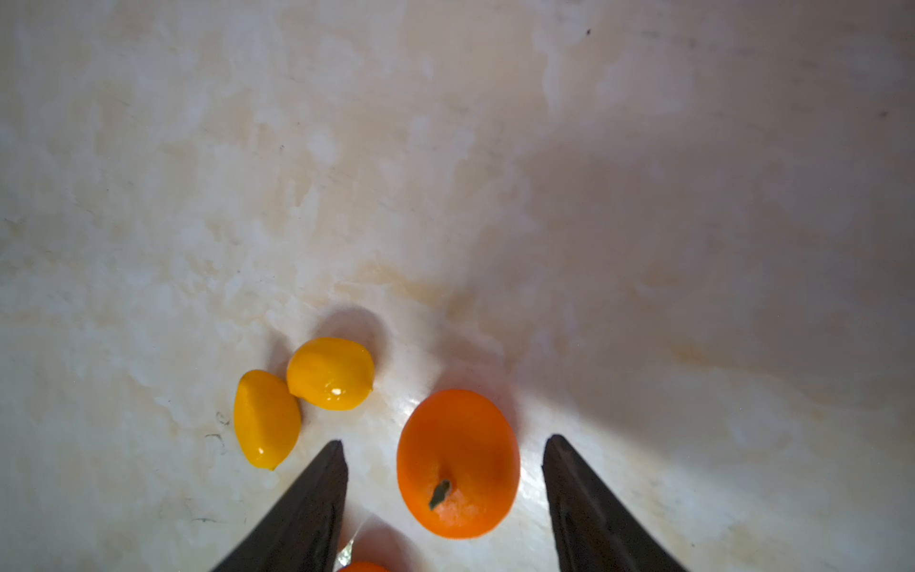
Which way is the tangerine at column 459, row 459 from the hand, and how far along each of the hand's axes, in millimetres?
right: 6, down: 9, forward: 5
